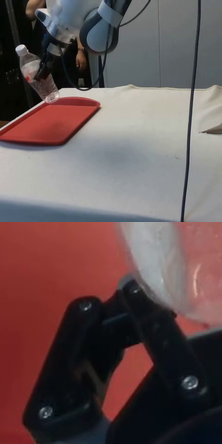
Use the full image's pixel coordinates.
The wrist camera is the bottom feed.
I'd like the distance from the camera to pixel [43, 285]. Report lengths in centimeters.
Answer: 42.1 centimeters
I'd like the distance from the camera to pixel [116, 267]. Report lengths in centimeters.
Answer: 43.0 centimeters
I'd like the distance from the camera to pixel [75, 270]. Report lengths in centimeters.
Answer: 42.5 centimeters
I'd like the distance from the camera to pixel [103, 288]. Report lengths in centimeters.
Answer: 42.8 centimeters
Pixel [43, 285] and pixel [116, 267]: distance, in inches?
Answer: 2.1 inches
